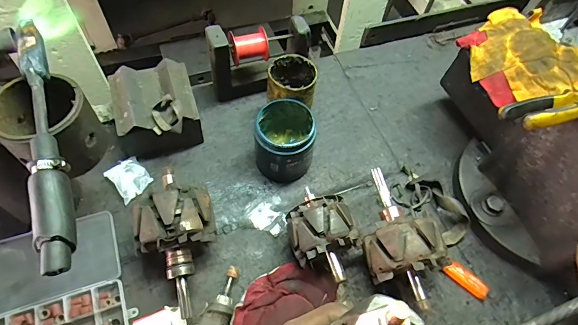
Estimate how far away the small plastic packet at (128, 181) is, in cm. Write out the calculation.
Opposite edges: (118, 161), (141, 193)
Actual span across the line of sight ≈ 6.1 cm
Span in the image = √((141 - 118)² + (193 - 161)²) = 39 px
Focal length ≈ 370 px
Depth = focal length × actual span / span in the image = 370 × 6.1 / 39 = 57.9 cm
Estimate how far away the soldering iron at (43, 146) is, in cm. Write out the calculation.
Opposite edges: (32, 20), (59, 274)
Actual span across the line of sight ≈ 23.2 cm
Span in the image = √((59 - 32)² + (274 - 20)²) = 255 px
Depth = focal length × actual span / span in the image = 370 × 23.2 / 255 = 33.7 cm
